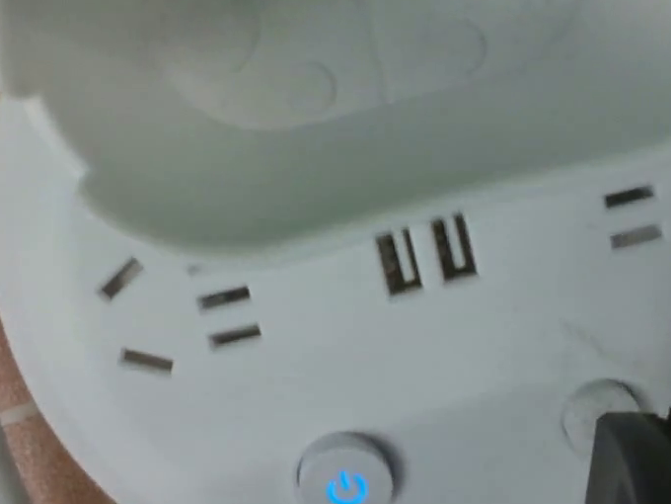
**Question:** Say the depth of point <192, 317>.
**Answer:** about 5.4 inches

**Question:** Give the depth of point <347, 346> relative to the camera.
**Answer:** about 5.5 inches

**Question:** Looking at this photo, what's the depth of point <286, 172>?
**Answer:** about 5.1 inches

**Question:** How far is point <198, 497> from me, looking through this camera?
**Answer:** about 5.8 inches

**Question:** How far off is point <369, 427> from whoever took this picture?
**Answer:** about 5.7 inches

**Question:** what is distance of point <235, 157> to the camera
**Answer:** about 5.1 inches

